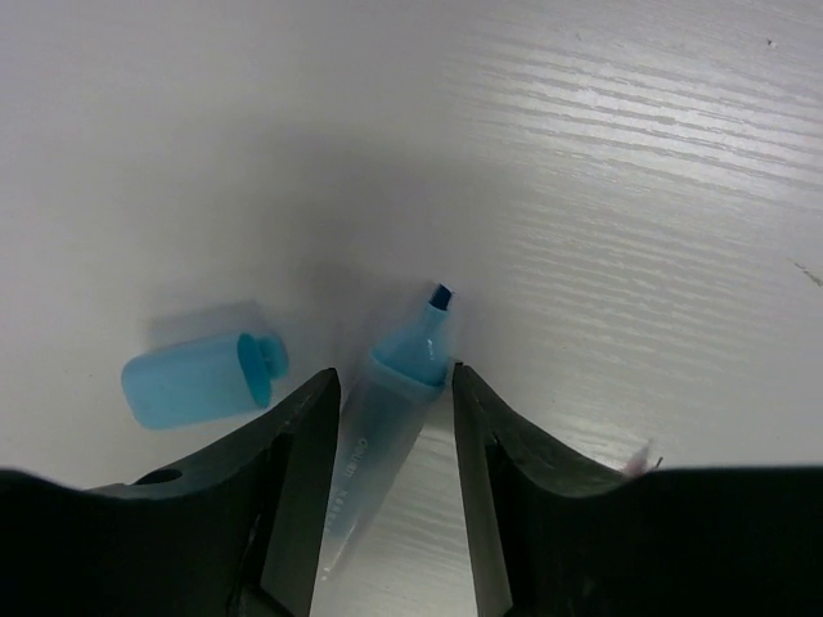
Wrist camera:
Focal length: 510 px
**open gripper how much for the light blue cap at (215, 378) (mm)?**
23

**What is the real-world size of the light blue cap at (215, 378) at its longest (mm)?**
47

**How far does the camera sit from the light blue cap at (215, 378) (mm)?**
143

